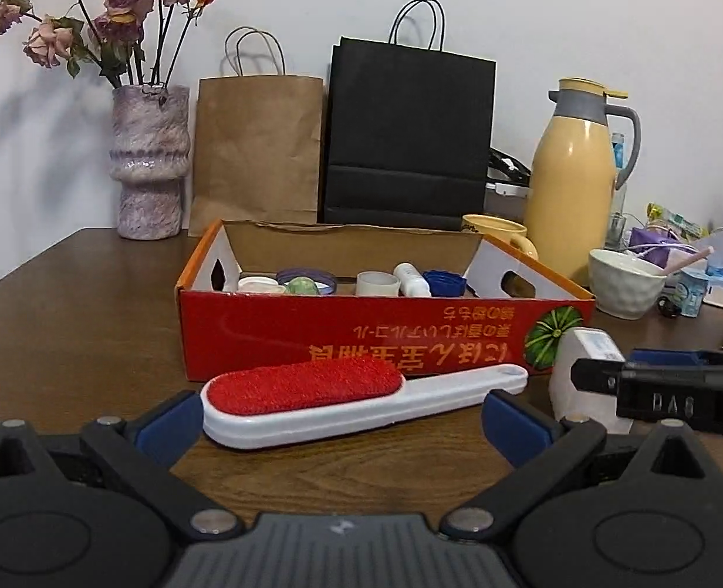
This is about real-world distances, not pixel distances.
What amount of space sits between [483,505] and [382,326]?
0.233 metres

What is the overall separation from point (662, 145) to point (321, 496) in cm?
104.4

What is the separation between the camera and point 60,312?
1.186ft

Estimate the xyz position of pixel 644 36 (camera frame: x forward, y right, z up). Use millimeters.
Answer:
(707, 646, 572)

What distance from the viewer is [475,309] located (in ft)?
1.010

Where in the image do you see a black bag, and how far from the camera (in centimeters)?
[407, 128], 62.1 centimeters

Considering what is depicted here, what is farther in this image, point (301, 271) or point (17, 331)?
point (301, 271)

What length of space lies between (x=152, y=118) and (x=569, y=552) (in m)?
0.661

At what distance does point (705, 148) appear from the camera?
0.827 m

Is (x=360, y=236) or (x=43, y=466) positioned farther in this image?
(x=360, y=236)

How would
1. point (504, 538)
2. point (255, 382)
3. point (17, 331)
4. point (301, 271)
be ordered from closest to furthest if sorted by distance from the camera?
point (504, 538) < point (255, 382) < point (17, 331) < point (301, 271)

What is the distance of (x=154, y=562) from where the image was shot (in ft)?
0.151

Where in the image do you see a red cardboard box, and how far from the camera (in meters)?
[288, 346], 0.291 meters

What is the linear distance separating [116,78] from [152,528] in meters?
0.673

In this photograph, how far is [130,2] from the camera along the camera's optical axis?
15.98 inches

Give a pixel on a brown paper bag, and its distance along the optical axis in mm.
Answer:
(257, 153), 640 mm

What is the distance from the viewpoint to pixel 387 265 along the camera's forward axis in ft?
1.725

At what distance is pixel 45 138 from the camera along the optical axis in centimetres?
61.9

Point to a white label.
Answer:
(572, 404)

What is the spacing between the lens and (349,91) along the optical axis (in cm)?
59.4

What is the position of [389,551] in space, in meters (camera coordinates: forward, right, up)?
(0.053, 0.004, -0.036)

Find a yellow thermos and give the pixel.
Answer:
(574,175)
